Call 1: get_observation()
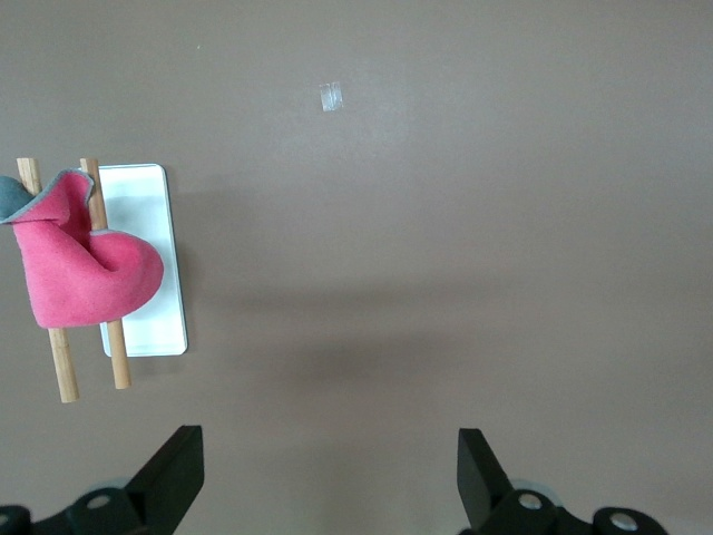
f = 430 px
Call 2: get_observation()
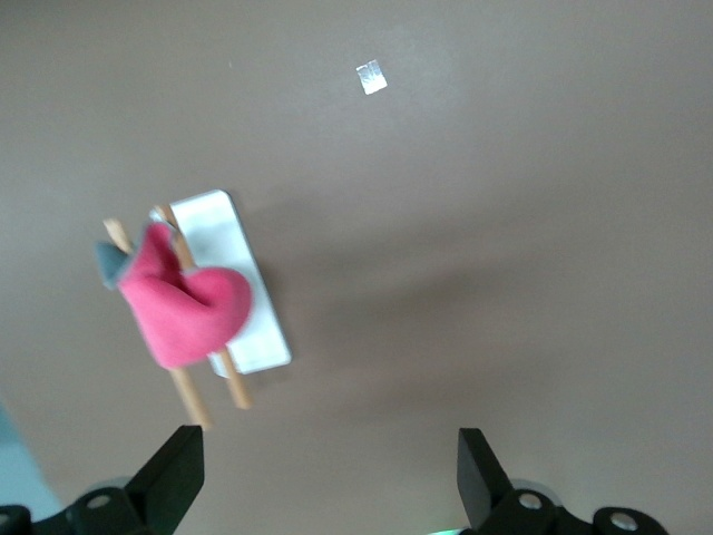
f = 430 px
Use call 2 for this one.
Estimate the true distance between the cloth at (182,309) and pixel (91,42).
The distance separating the cloth at (182,309) and pixel (91,42) is roughly 0.337 meters.
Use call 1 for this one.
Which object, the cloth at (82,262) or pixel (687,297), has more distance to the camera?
Measured from the camera, the farther of the cloth at (82,262) and pixel (687,297) is pixel (687,297).
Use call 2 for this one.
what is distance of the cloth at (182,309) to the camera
The z-distance from the camera to the cloth at (182,309) is 0.422 meters.
